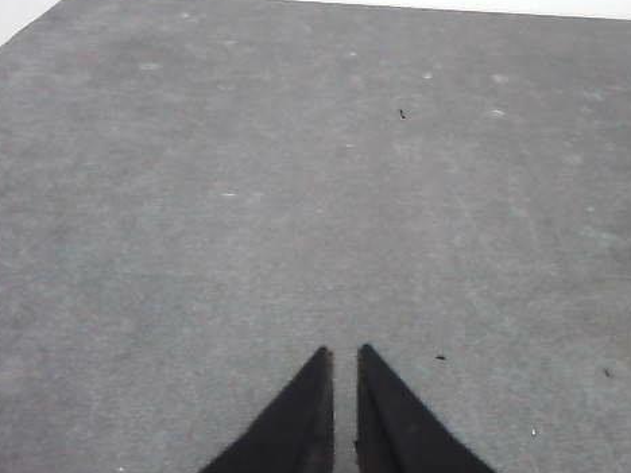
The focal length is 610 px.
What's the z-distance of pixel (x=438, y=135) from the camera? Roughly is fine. approx. 443 millimetres
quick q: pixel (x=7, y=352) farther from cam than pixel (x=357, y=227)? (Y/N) N
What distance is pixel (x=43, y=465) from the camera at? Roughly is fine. approx. 227 millimetres
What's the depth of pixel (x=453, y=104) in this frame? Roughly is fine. approx. 487 millimetres
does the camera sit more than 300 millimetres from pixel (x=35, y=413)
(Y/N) N
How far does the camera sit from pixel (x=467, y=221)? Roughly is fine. approx. 356 millimetres
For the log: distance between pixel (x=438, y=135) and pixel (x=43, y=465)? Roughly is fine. approx. 325 millimetres
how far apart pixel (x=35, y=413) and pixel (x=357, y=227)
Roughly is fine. approx. 183 millimetres
